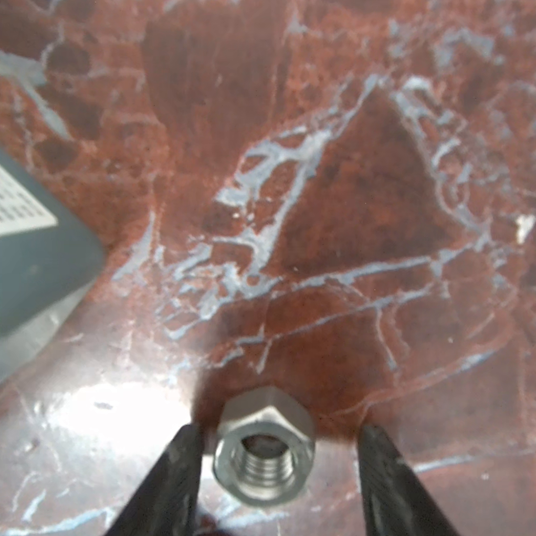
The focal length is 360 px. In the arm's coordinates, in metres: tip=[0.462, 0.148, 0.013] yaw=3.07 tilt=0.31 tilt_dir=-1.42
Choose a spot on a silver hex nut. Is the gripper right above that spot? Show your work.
Silver hex nut: pixel (263, 456)
Spot straight below the gripper: (271, 437)
Error right in the image ≈ -0.002 m
Error up in the image ≈ -0.005 m
Image right, in the arm's axes = (cos(yaw), sin(yaw)) = (cos(3.07), sin(3.07)) = (-0.997, 0.072)
Image up, in the arm's axes = (-sin(yaw), cos(yaw)) = (-0.072, -0.997)
Move = error right × image right + error up × image up = -0.002 × (-0.997, 0.072) + (-0.005) × (-0.072, -0.997) = (0.002, 0.005) m
New position = tip + move = (0.462, 0.148) + (0.002, 0.005) = (0.464, 0.153) m
Length of the move = √(0.002² + 0.005²) = 0.005 m
Lined up (within 0.02 m)? 0.005 < 0.02, so yes
